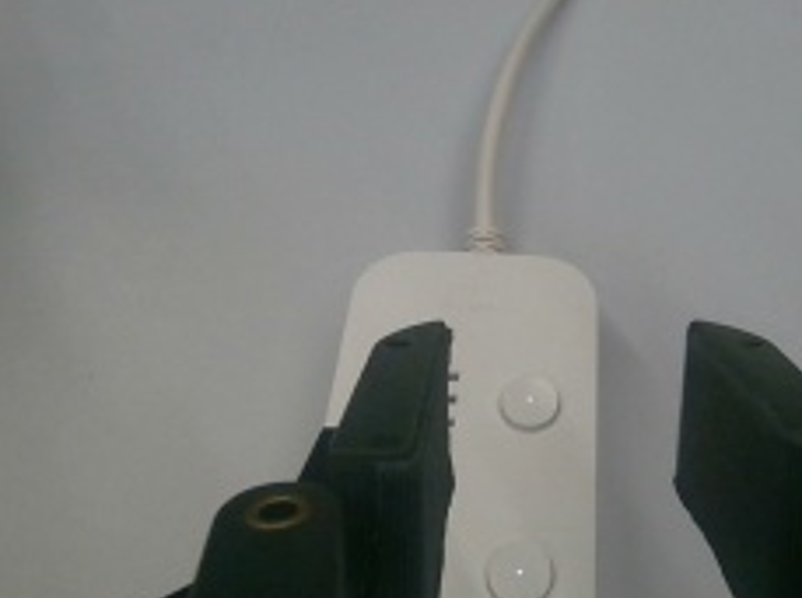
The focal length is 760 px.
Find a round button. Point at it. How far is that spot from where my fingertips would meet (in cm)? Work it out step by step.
Where the fingertips would meet: pixel (542, 379), depth ≈ 11.2 cm
Round button: pixel (523, 571), depth ≈ 16.7 cm
Ahead = object depth - fingertip depth = 16.7 - 11.2 = 5.5 cm
Right of the fingertips ≈ 0.0 cm
Down from the fingertips ≈ 4.6 cm
Distance = √(ahead² + right² + down²) = √(5.5² + 0.0² + 4.6²) = 7.2 cm
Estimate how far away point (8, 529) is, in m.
0.209
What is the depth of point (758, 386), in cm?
8.3
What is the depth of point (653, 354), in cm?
23.3
